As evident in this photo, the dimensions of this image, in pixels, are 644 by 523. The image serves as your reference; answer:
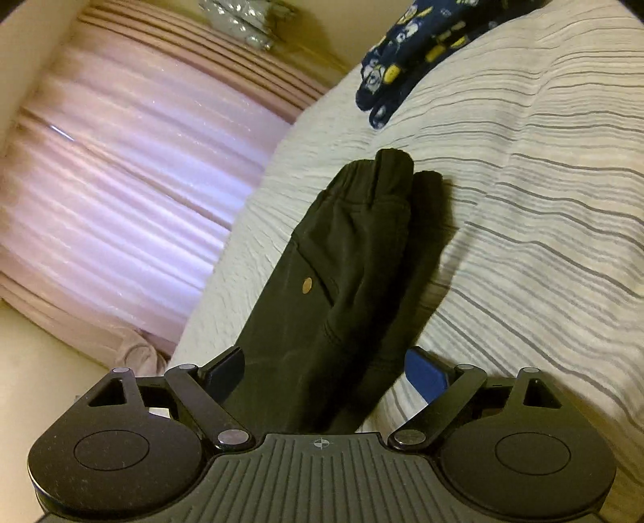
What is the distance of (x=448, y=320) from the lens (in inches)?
6.49

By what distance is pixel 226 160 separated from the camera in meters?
1.717

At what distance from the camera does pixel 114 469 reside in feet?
0.130

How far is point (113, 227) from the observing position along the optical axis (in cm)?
160.7

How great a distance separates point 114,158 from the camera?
1484 mm

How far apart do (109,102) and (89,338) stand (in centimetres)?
166.7

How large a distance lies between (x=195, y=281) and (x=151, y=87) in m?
1.353

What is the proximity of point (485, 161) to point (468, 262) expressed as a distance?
8.0 centimetres

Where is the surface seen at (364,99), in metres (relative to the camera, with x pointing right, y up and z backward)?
(0.065, 0.268, -0.379)

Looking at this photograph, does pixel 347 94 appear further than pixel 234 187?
No

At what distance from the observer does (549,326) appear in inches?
4.23

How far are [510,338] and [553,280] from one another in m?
0.036

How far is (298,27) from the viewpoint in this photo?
1459 mm

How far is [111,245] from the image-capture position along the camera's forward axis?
1.630m

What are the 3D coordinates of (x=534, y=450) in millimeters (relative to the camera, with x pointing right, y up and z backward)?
(46, -36, -45)

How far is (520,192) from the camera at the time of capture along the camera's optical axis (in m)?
0.148

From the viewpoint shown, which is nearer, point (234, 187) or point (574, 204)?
point (574, 204)

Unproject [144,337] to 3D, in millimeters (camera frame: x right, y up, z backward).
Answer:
(-1232, -382, -1829)

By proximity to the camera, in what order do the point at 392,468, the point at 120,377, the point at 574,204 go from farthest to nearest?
the point at 574,204, the point at 120,377, the point at 392,468

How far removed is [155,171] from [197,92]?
1.894ft

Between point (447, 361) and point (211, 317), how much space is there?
87.5 cm

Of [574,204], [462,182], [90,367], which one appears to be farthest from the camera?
[90,367]

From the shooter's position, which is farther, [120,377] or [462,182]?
[462,182]
